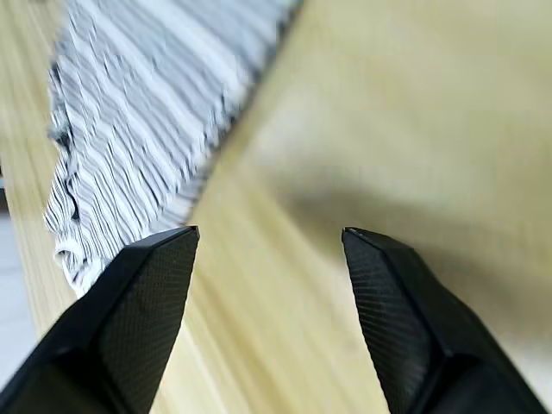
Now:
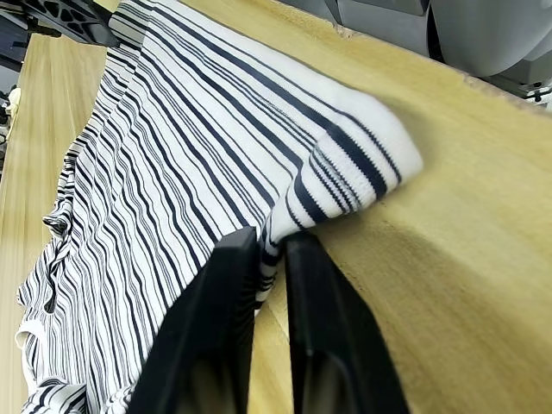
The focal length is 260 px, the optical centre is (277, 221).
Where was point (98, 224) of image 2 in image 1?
[94, 122]
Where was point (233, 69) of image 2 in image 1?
out of view
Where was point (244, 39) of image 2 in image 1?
out of view
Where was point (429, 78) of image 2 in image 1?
out of view
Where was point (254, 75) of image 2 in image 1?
out of view
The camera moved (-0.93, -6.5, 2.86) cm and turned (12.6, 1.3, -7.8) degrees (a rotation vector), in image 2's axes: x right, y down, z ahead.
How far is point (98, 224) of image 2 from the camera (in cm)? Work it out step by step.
In image 1: (94, 122)
Lens distortion: small
Without the rotation = (94, 122) rotated by (-12.6, -1.3, 7.8) degrees = (108, 160)
Parallax in y = 160 - 224 = -64 px
Pixels from centre = 160 - 221 = -61 px
Depth = (focal length * move down - pixels from centre * move ahead) / parallax = (260 * (-6.5) - (-61) * 2.86) / (-64) = (-1690 - (-174.46)) / (-64) = -1515.54 / (-64) = 23.7 cm
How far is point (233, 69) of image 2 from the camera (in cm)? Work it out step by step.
In image 1: out of view, so can't triangulate
Depth ~ 13.9 cm
